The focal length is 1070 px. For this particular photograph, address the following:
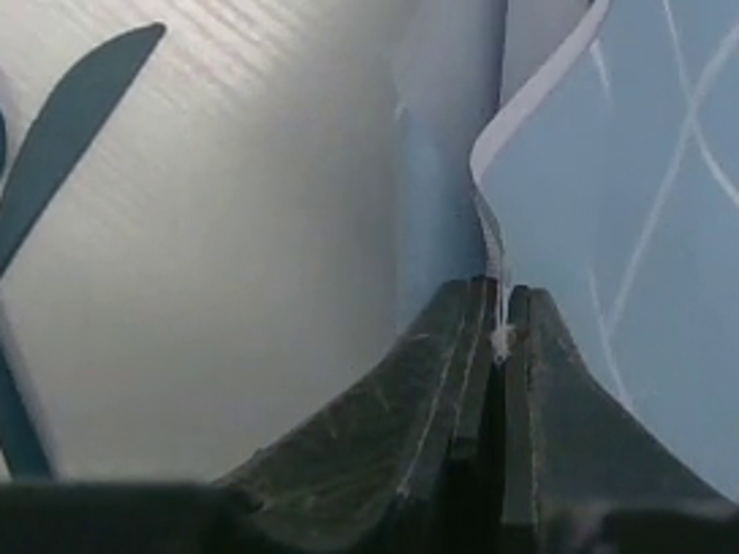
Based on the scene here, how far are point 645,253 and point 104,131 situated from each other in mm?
144

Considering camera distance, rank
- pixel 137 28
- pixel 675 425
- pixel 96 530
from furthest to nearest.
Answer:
pixel 675 425, pixel 137 28, pixel 96 530

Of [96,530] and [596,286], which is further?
[596,286]

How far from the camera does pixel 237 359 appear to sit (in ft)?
0.951

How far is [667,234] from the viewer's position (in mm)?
288

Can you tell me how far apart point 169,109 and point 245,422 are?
0.275ft

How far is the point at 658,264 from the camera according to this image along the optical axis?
0.944ft

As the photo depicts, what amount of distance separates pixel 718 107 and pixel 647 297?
5.9 centimetres

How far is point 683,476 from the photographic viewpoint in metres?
0.081

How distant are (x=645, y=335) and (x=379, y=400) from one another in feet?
0.663

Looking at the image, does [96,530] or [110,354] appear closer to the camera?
[96,530]

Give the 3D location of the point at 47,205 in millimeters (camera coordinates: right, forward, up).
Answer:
(-78, 275, 18)

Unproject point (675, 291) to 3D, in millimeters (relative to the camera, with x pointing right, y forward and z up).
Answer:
(85, 291, -4)

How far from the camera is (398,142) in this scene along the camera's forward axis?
29.1 centimetres

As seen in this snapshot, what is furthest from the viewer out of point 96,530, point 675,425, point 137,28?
point 675,425

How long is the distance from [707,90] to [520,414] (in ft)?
0.724

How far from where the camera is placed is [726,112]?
0.293 m

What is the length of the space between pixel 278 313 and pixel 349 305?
1.9 centimetres

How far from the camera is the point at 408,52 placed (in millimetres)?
269

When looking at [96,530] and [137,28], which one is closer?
[96,530]

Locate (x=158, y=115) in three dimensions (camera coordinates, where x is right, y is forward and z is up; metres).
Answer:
(-0.052, 0.278, 0.041)

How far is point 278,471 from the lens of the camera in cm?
8.5

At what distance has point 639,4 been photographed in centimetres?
27.7
